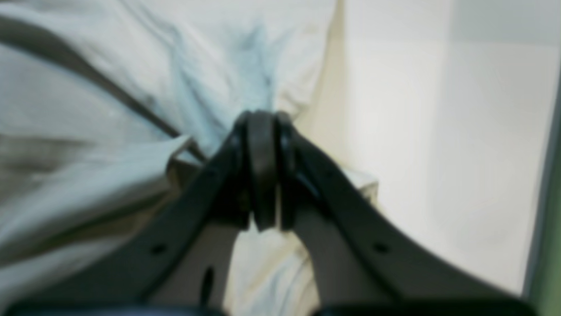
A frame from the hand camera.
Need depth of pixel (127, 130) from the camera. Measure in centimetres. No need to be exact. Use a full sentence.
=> The camera sees pixel (127, 130) at a depth of 17 centimeters.
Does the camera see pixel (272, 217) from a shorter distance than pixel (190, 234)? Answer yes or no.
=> No.
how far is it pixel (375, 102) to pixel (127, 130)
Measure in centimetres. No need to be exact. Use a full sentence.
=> A string stretched from pixel (375, 102) to pixel (127, 130) would measure 17 centimeters.
